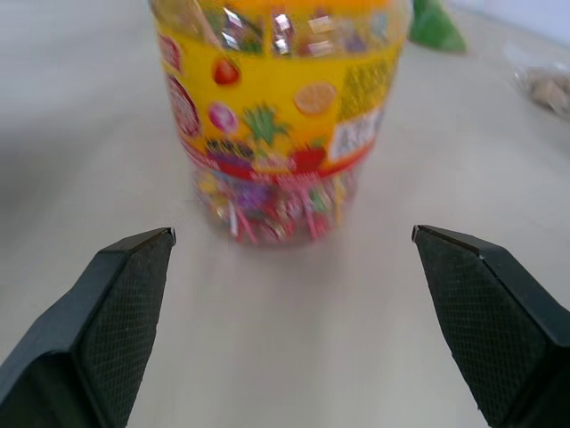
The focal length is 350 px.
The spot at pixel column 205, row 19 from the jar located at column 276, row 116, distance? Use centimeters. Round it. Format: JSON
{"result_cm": 5}
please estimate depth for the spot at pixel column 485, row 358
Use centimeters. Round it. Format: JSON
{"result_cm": 7}
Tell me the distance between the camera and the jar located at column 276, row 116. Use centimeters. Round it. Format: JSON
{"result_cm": 17}
